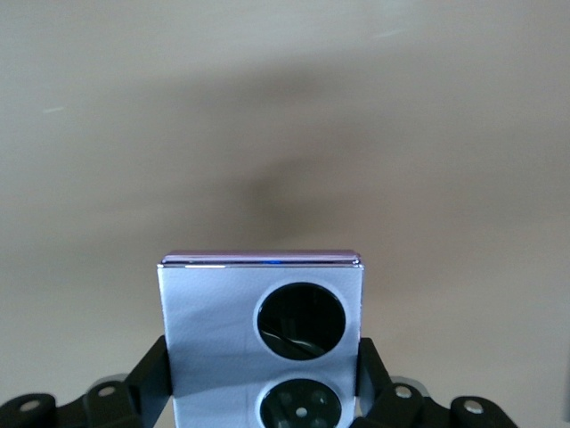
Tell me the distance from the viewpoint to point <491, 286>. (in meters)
0.374 meters.

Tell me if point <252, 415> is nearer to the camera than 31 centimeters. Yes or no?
Yes.

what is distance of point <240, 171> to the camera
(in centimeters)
30.9 centimeters.

